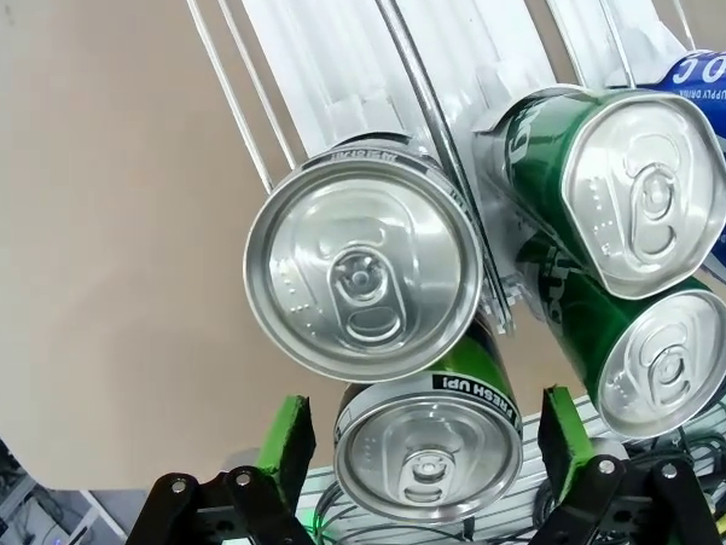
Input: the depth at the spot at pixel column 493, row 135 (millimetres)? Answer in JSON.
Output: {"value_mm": 178}
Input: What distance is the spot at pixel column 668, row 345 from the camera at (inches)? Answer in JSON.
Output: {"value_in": 4.0}
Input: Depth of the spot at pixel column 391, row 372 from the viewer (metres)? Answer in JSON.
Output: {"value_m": 0.104}
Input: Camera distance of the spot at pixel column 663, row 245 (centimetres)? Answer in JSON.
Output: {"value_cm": 9.1}
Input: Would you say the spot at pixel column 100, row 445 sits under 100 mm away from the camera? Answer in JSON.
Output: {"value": false}
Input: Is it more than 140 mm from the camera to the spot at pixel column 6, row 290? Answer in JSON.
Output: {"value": true}
